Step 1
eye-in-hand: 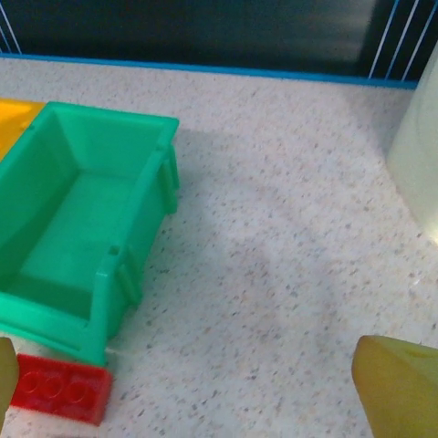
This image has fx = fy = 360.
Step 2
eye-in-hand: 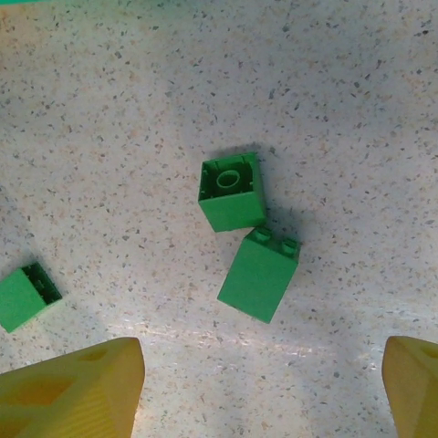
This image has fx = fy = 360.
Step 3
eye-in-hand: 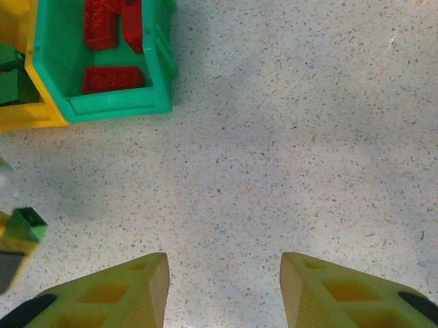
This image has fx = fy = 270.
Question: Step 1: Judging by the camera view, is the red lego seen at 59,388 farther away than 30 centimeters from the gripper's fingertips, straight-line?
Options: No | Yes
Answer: No

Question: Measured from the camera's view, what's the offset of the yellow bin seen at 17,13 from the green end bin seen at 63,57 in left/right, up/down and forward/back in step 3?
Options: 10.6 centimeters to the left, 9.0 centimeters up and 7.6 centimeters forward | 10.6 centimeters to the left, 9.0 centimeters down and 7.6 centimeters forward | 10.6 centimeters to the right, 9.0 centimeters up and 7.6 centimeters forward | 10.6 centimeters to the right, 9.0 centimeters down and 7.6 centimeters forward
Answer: 10.6 centimeters to the left, 9.0 centimeters up and 7.6 centimeters forward

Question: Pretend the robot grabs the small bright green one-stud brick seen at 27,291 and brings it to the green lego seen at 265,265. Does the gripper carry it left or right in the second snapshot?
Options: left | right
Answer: right

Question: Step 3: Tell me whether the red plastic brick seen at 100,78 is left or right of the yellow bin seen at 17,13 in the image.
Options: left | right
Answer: right

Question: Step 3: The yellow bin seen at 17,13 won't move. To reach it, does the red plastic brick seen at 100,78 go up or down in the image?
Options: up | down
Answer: up

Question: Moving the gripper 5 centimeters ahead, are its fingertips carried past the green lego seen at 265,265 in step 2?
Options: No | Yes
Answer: No

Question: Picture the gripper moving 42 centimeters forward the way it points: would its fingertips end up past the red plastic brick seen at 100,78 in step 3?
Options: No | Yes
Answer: Yes

